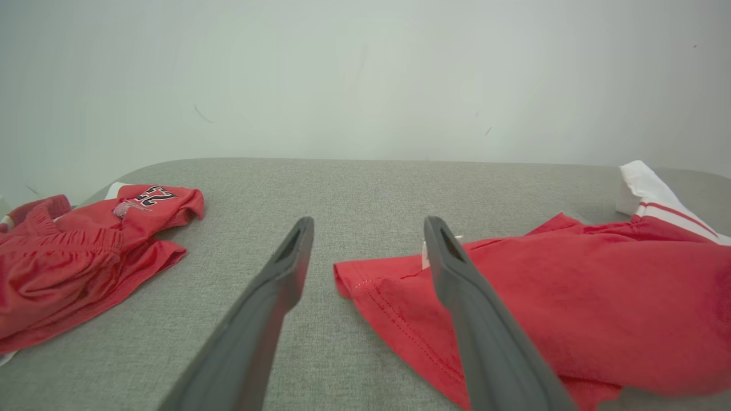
the point at (269,329) distance from lens	7cm
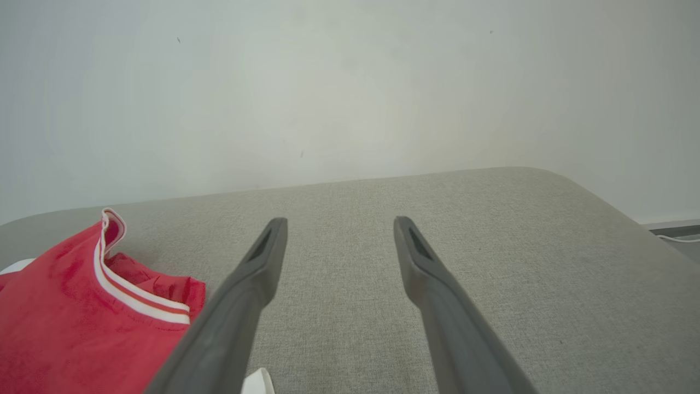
the point at (331,193) distance from lens	41cm
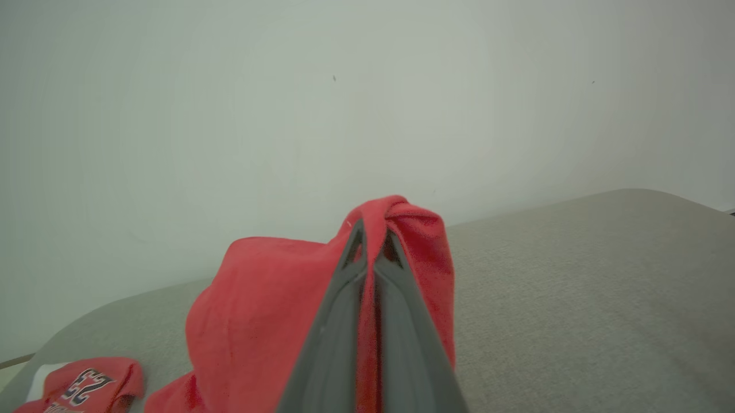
the point at (550,272) distance from lens	34cm
